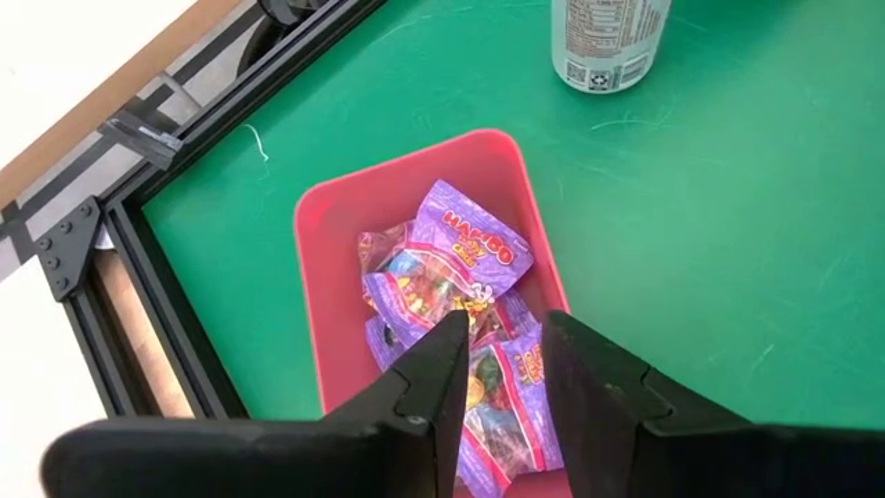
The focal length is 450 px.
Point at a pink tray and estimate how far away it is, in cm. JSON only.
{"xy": [364, 201], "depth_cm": 25.9}
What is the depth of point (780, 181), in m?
0.257
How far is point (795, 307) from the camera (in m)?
0.239
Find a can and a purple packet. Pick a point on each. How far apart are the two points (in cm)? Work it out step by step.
Can: at (606, 32), depth ≈ 23.6 cm
Purple packet: at (508, 440), depth ≈ 21.2 cm
Gap across the image ≈ 21.4 cm
Depth gap = 23.6 - 21.2 = 2.4 cm
Straight-line distance = √(gap across the image² + depth gap²) = √(21.4² + 2.4²) = 21.5 cm
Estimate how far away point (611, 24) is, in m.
0.230
